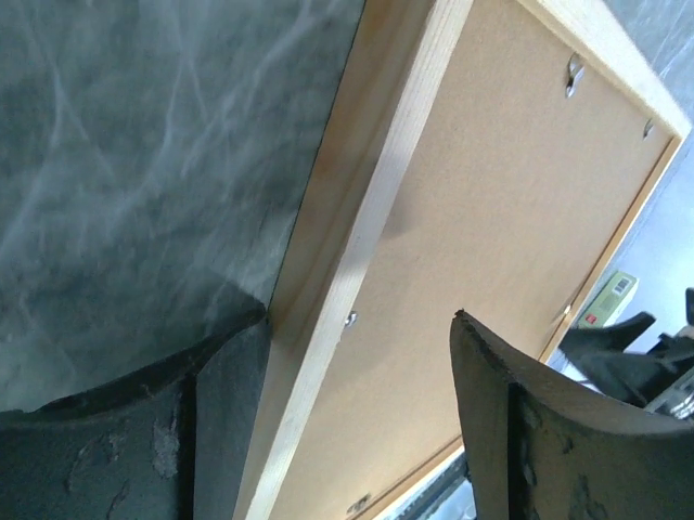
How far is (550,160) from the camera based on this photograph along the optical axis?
24.8 cm

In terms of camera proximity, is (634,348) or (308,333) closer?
(308,333)

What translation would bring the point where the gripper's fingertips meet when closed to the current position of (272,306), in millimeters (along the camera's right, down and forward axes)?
(-27, -4, 2)

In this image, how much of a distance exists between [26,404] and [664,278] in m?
0.842

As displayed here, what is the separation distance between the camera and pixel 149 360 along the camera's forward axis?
0.421 ft

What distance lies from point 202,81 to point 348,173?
0.046m

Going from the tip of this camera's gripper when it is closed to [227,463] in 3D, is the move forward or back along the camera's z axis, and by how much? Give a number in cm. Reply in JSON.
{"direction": "back", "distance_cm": 3.9}

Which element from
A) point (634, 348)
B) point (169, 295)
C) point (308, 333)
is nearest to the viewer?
point (169, 295)

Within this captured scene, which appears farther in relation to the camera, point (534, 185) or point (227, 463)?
point (534, 185)

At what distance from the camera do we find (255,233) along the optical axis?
0.430ft

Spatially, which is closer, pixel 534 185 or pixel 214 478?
pixel 214 478

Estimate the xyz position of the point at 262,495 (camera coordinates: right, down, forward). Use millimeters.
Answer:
(-32, 91, 182)

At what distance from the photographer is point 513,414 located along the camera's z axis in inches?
3.10

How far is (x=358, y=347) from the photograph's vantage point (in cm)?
19.8

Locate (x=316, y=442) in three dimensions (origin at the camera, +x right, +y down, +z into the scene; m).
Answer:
(-0.014, 0.085, 0.217)

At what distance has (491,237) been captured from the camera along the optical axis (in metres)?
0.245

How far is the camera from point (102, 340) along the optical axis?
115mm

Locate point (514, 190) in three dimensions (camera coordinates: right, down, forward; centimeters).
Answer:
(8.6, -3.6, 23.5)

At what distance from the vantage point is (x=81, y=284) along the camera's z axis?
0.339 ft

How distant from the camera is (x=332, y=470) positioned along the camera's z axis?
0.252 m

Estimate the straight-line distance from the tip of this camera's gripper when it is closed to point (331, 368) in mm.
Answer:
49

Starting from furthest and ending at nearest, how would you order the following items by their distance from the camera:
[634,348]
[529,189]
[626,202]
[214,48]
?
[634,348] → [626,202] → [529,189] → [214,48]

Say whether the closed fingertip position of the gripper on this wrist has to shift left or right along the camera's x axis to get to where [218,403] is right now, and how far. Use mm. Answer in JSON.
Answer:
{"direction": "left", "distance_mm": 31}

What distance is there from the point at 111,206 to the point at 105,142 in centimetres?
1.4

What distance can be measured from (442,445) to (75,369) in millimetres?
371

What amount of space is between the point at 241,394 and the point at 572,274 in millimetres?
397

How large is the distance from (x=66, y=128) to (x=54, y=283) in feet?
0.108
